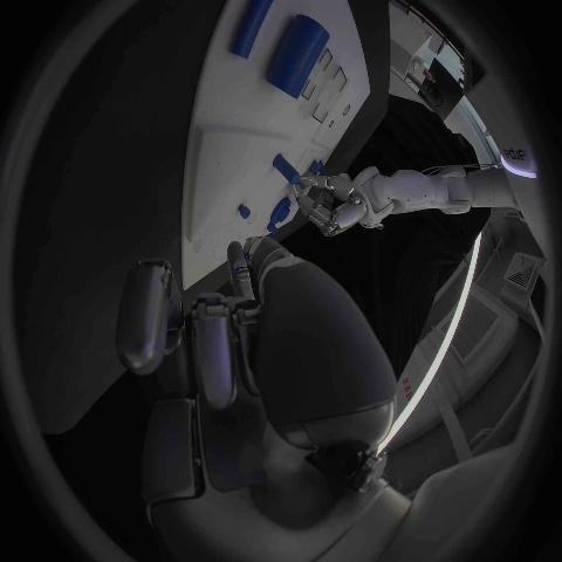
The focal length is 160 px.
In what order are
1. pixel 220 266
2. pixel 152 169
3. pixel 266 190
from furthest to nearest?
pixel 220 266 → pixel 266 190 → pixel 152 169

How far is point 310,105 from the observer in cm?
14.9

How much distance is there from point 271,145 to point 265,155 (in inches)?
0.45

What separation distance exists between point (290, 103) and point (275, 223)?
228 mm

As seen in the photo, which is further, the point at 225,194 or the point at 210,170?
the point at 225,194

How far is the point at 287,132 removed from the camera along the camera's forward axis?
181mm

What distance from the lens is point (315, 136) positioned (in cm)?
23.3

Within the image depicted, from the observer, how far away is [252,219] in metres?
0.28

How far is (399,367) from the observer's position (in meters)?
0.92

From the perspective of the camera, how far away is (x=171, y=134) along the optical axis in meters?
0.08

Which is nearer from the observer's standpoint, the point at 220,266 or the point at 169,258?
the point at 169,258

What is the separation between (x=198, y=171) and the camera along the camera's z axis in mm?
112

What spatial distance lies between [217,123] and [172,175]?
0.174ft

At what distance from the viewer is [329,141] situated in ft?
0.93

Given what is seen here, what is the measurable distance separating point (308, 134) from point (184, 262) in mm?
253

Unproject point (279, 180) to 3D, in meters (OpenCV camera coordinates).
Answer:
(0.003, -0.132, 0.241)

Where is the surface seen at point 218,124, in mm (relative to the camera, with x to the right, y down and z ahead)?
(-51, -108, 106)

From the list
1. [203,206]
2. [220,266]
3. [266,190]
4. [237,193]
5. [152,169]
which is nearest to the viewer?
[152,169]

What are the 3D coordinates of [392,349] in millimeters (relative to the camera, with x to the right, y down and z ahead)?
(827, 396, 912)

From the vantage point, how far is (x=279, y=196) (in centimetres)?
29.6

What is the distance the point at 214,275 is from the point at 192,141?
0.855 ft

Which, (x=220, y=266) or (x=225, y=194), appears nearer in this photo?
(x=225, y=194)

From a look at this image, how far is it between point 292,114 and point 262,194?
105mm
